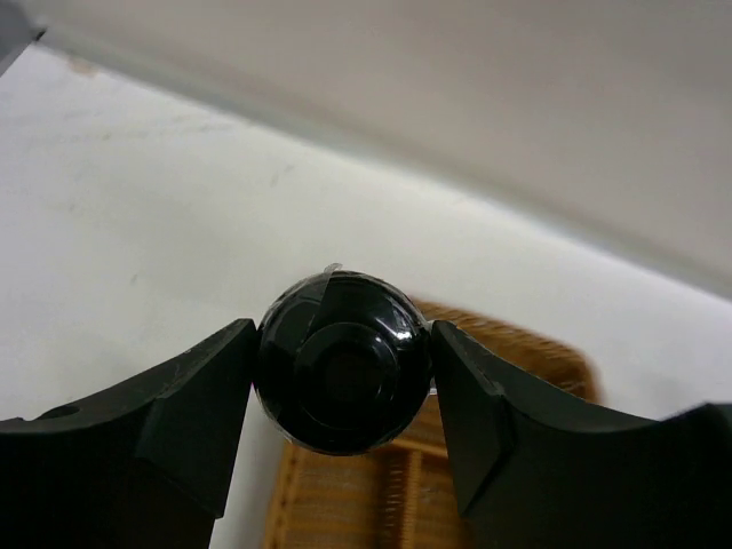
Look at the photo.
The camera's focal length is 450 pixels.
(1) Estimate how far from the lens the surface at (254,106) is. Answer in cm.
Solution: Approximately 52.0 cm.
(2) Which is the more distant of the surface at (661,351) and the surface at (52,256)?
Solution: The surface at (661,351) is further.
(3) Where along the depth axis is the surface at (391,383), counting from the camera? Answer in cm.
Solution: The depth is 12.9 cm.
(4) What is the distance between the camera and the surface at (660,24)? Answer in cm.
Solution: I'd say 36.6 cm.
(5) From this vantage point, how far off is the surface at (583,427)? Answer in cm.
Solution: Around 5.8 cm.
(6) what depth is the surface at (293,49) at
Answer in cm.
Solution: 46.8 cm or so.
